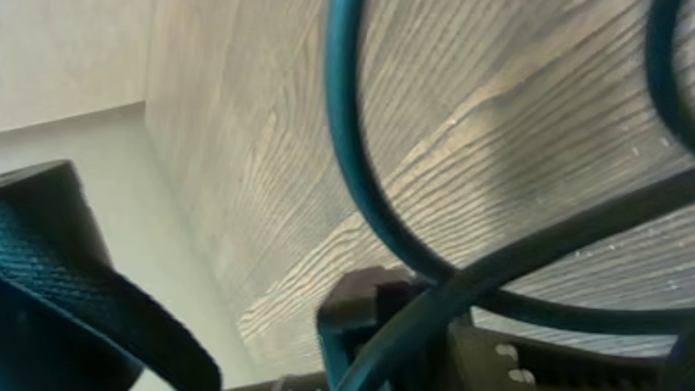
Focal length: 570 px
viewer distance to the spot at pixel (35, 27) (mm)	654
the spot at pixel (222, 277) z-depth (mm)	875
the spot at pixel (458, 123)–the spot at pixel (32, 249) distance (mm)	240
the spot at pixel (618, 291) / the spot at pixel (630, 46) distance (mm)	110
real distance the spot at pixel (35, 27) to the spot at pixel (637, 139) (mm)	661
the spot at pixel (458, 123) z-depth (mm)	313
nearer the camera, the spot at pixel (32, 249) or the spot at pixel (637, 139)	spot at pixel (32, 249)
